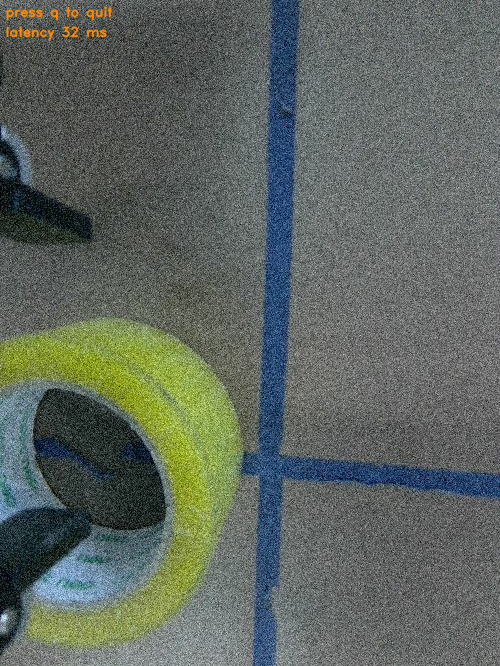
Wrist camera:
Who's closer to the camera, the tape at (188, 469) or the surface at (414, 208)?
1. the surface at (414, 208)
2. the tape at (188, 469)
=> 2.
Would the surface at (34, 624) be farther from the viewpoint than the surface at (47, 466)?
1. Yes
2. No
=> 2.
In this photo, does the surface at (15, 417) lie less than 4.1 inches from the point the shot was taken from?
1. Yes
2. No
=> 2.
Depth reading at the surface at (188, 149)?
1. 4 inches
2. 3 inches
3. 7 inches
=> 3.
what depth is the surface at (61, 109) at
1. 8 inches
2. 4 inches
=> 1.
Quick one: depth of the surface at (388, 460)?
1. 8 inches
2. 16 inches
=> 1.
